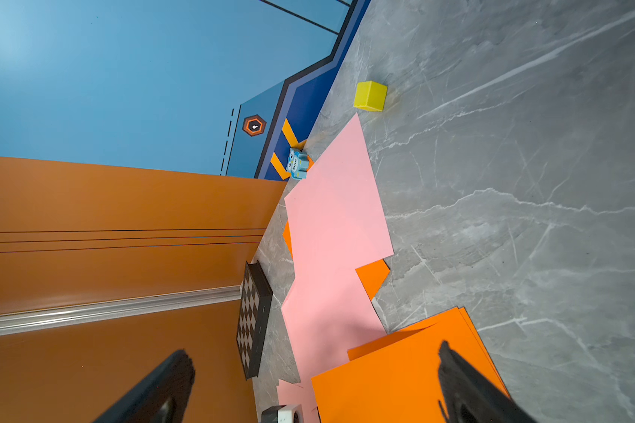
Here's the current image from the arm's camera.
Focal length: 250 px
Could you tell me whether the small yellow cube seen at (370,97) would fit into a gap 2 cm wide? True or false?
False.
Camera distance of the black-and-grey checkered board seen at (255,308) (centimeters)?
72.0 cm.
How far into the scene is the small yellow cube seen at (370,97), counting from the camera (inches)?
12.9 in.
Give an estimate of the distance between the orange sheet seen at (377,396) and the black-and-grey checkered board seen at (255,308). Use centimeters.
48.6 cm.
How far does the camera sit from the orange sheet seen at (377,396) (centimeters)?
30.1 cm.
